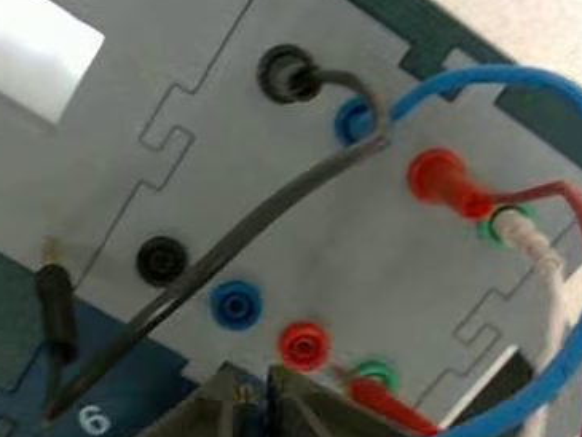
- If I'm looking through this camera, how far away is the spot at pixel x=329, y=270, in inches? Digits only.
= 7.1
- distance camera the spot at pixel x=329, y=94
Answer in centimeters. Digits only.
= 16.8
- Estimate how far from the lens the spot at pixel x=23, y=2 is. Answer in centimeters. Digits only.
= 15.5
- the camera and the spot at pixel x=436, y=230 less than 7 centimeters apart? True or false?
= False
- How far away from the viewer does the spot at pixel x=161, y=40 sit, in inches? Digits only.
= 6.3
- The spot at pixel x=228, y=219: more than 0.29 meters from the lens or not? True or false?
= False
